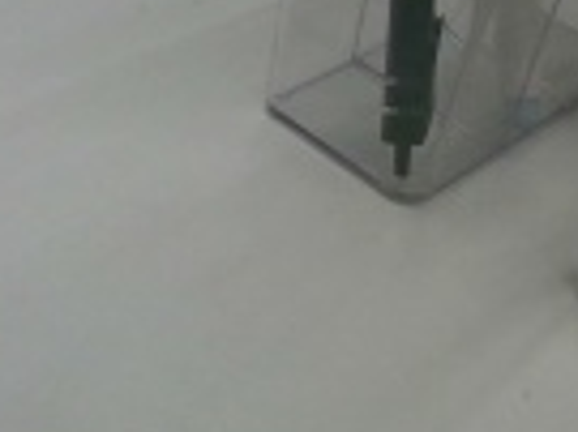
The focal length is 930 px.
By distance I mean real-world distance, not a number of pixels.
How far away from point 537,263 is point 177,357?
0.100m

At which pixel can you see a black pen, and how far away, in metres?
[408, 14], 0.227 metres

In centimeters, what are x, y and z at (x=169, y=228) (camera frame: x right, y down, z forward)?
(-3.1, 0.3, 23.8)

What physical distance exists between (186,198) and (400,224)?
0.189ft

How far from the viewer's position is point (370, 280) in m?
0.233

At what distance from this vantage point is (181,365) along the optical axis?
0.204 metres

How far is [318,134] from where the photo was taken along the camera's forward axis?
0.881 feet

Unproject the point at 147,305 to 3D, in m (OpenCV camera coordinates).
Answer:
(-0.033, 0.021, 0.216)

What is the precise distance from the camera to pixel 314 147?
27.3cm

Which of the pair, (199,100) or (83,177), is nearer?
(83,177)

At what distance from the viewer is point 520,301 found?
0.234 meters

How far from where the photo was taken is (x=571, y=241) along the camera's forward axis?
255mm

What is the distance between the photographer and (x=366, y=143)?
0.257m

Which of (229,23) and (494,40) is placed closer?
(494,40)

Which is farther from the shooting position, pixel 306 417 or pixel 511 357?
pixel 511 357

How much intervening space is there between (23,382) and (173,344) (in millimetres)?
34

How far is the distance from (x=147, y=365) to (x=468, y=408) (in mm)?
71

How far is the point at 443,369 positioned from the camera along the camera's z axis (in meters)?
0.214
